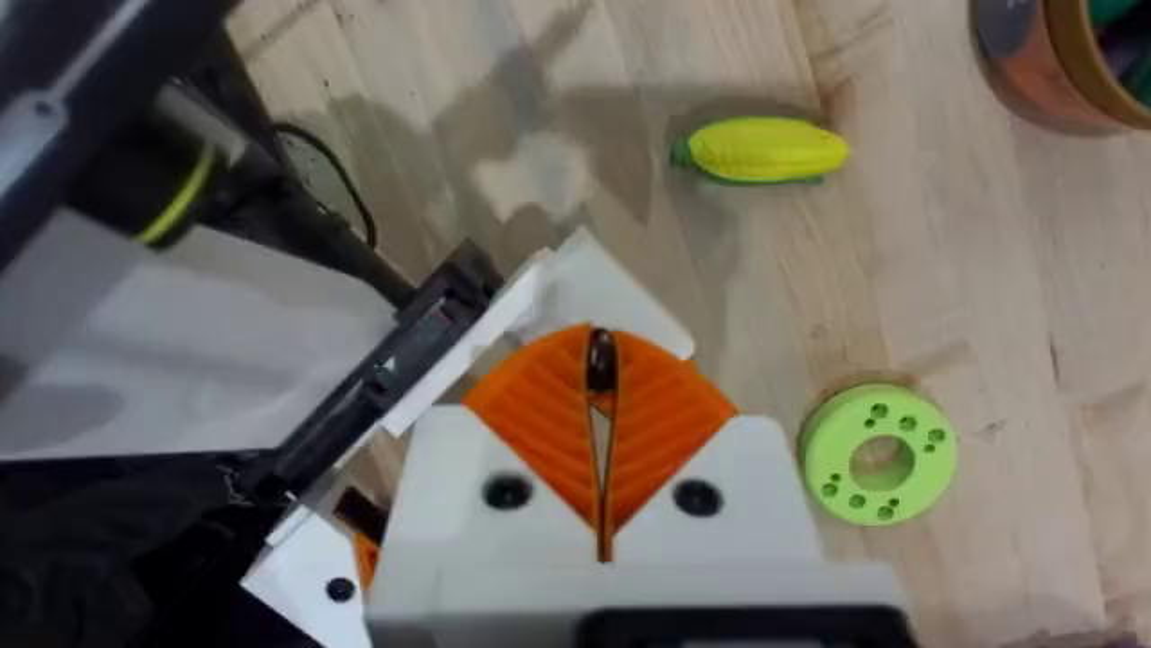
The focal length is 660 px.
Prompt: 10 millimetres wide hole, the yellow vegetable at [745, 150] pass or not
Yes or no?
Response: No.

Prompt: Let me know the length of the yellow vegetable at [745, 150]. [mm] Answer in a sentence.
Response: The longest visible dimension of the yellow vegetable at [745, 150] is 89 millimetres.

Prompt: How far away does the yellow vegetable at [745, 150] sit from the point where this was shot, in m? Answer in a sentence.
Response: From the viewpoint of this photo, the yellow vegetable at [745, 150] is 0.324 metres away.

